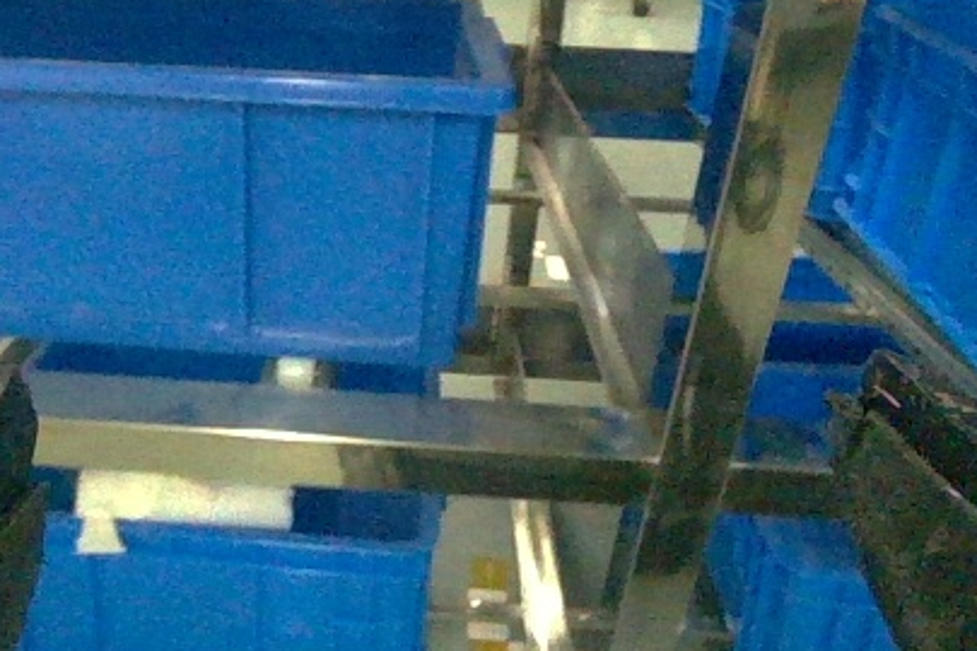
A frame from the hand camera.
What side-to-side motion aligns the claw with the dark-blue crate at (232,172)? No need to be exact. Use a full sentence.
The left/right displacement of the dark-blue crate at (232,172) relative to the tool tip is 7 centimetres left.
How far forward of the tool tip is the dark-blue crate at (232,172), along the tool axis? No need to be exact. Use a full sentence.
Ignoring sideways offset, the dark-blue crate at (232,172) is ahead of the fingertips along the gripper's pointing direction by 37 centimetres.
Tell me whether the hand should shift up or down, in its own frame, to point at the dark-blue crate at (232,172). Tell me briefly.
Go down.
